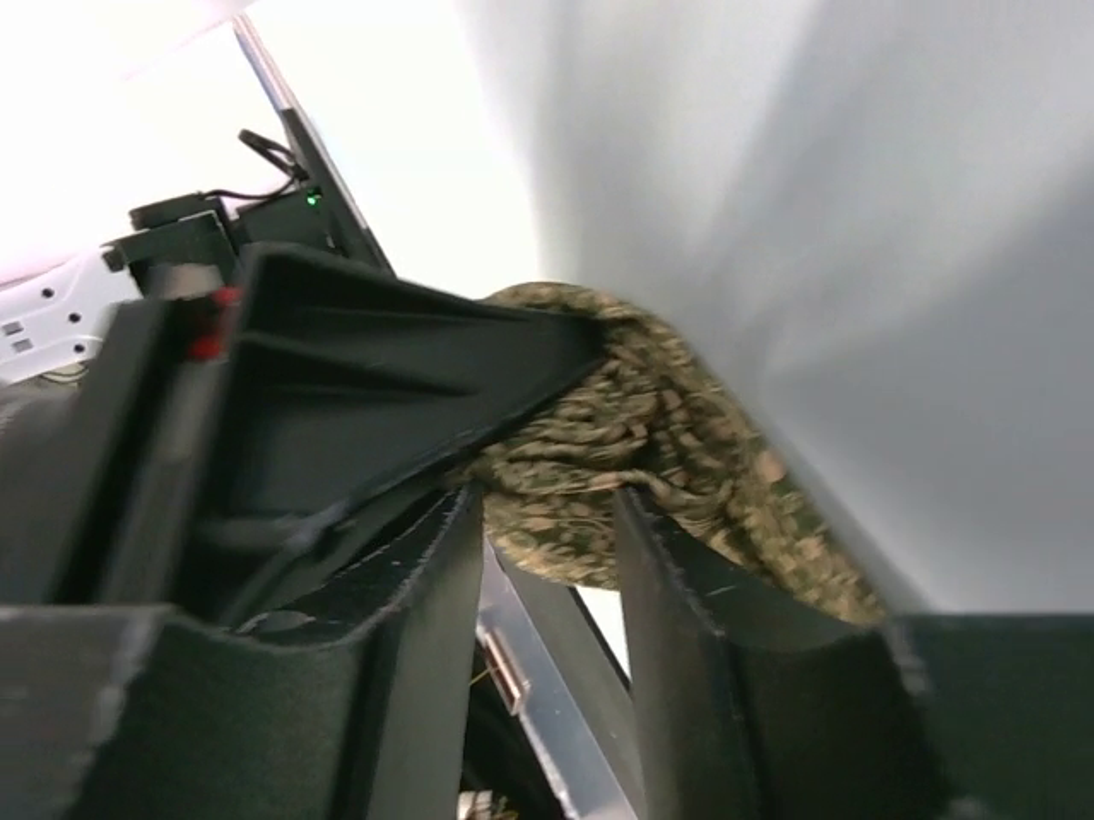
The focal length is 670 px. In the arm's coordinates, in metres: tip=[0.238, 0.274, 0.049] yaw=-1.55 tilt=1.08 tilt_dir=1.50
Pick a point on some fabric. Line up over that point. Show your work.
Fabric: pixel (652, 422)
Spot straight below the gripper: (549, 489)
Gap right in the picture ~ 0.001 m
Gap up in the picture ~ 0.009 m
Picture right, in the arm's axes = (cos(yaw), sin(yaw)) = (cos(-1.55), sin(-1.55)) = (0.021, -1.000)
Picture up, in the arm's axes = (-sin(yaw), cos(yaw)) = (1.000, 0.021)
Move = gap right * picture right + gap up * picture up = 0.001 * (0.021, -1.000) + 0.009 * (1.000, 0.021) = (0.009, -0.001) m
Target = tip + move = (0.238, 0.274) + (0.009, -0.001) = (0.247, 0.273) m
Length of the move = sqrt(0.009**2 + (-0.001)**2) = 0.009 m
Lined up before moving (within 0.02 m)? 0.009 < 0.02, so yes
